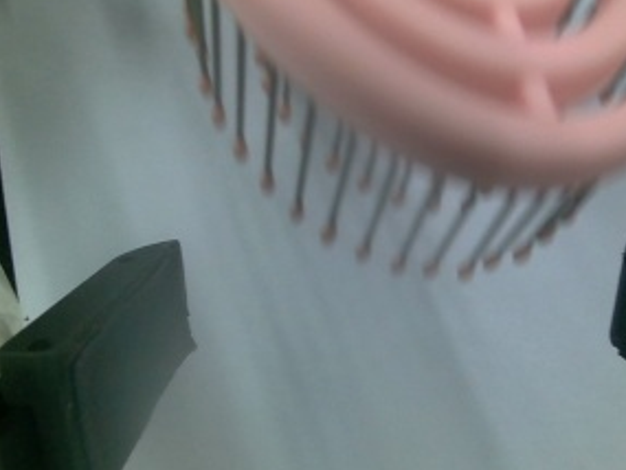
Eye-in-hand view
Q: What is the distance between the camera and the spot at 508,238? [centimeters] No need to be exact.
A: 19
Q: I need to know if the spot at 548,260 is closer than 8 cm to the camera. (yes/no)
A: no
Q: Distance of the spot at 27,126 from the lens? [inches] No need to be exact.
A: 9
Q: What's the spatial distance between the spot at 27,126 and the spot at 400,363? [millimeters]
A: 202
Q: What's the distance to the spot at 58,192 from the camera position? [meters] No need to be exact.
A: 0.22
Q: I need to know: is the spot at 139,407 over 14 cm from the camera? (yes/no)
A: no
